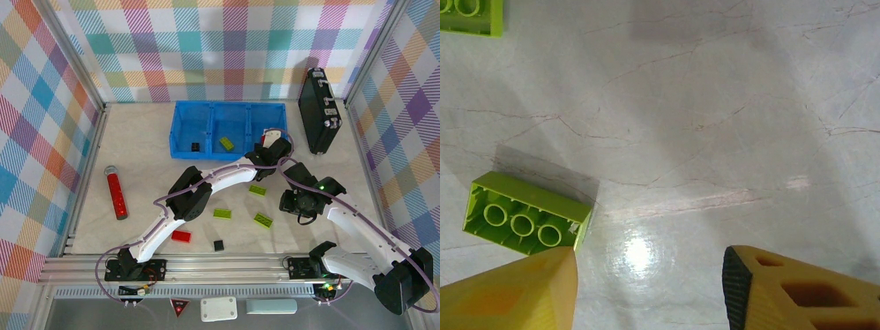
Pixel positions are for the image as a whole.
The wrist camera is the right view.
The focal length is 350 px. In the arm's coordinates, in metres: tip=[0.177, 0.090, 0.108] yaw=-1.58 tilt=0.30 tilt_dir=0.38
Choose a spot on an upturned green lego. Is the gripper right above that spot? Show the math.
Upturned green lego: pixel (525, 217)
Where the gripper would land: (670, 165)
Error right in the picture ≈ -0.077 m
Error up in the picture ≈ -0.024 m
Picture right, in the arm's axes = (cos(yaw), sin(yaw)) = (cos(-1.58), sin(-1.58)) = (-0.009, -1.000)
Picture up, in the arm's axes = (-sin(yaw), cos(yaw)) = (1.000, -0.009)
Move = error right × picture right + error up × picture up = -0.077 × (-0.009, -1.000) + (-0.024) × (1.000, -0.009) = (-0.023, 0.077) m
Goal = tip + move = (0.177, 0.090) + (-0.023, 0.077) = (0.154, 0.167) m
Length of the move = √((-0.023)² + 0.077²) = 0.080 m
Lined up (within 0.02 m)? 0.080 ≥ 0.02, so no
